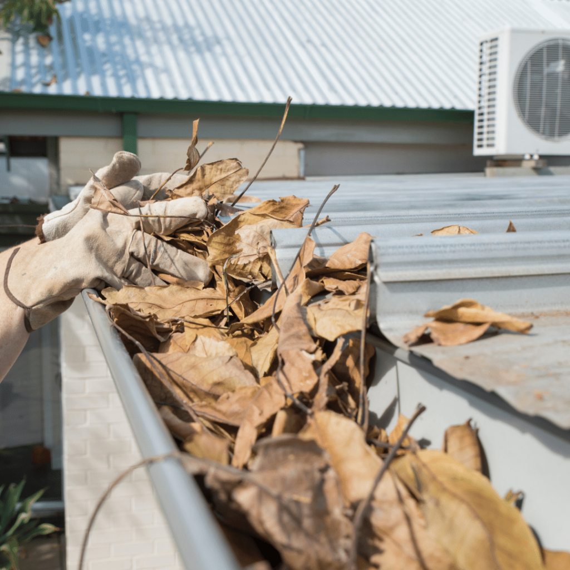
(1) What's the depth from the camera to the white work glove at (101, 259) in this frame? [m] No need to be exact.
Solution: 0.81
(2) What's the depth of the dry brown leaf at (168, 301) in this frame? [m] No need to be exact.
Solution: 0.78
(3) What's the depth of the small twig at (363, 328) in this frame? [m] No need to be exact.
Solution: 0.67
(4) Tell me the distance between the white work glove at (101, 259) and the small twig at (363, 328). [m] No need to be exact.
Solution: 0.29
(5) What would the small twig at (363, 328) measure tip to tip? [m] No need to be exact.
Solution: 0.14
